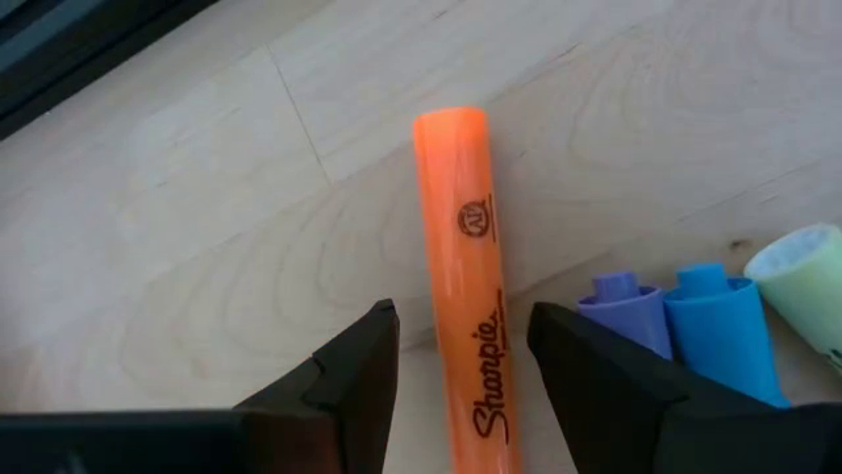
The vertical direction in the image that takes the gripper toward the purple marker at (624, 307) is up.
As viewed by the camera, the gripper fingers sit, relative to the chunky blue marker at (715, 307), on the left.
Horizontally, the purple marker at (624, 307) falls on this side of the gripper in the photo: right
